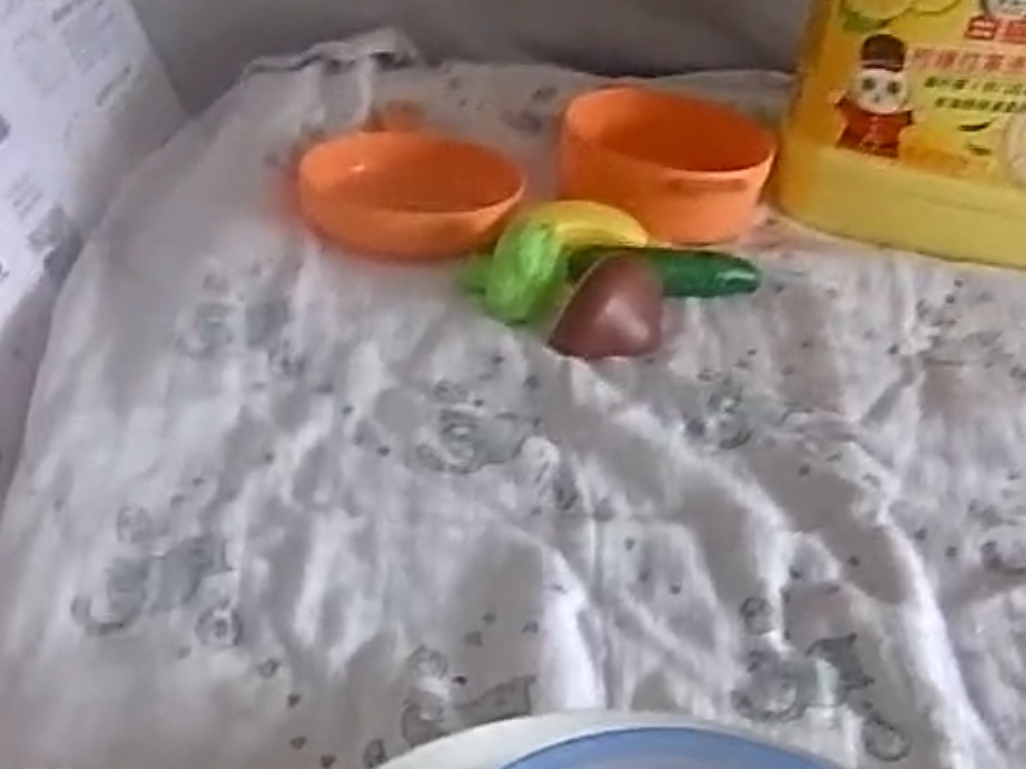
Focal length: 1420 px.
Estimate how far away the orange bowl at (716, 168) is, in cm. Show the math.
Real span ~ 8.7 cm
Edges: (561, 139), (762, 191)
Span in pixels = sqrt((762 - 561)**2 + (191 - 139)**2) = 208 px
Depth = focal length * real span / span in pixels = 1420 * 8.7 / 208 = 59.4 cm
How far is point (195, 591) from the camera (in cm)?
40.0
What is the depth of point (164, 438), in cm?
45.4
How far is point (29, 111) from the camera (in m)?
0.583
